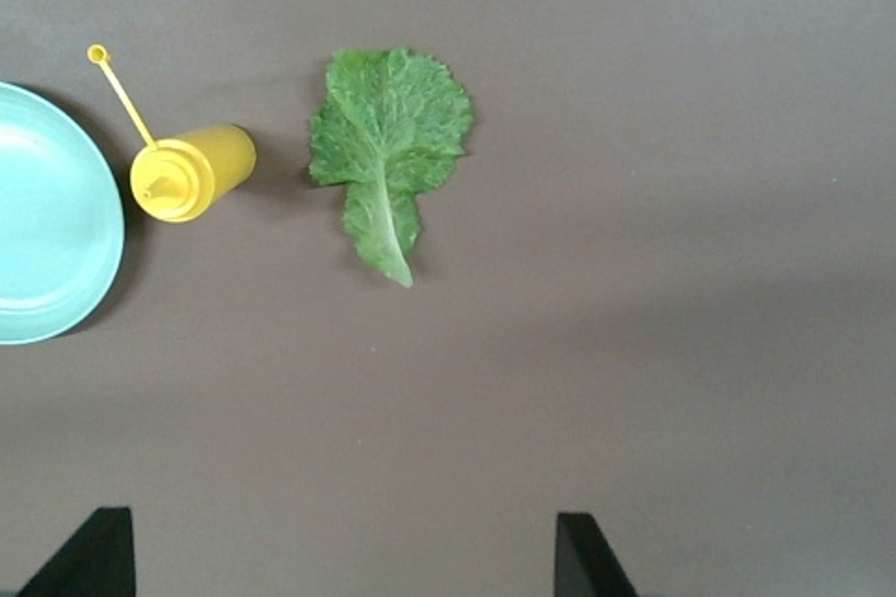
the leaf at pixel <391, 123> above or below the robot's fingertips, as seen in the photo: above
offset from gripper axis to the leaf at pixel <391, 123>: right: 0.9 cm, up: 12.1 cm
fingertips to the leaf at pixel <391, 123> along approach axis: 37.4 cm
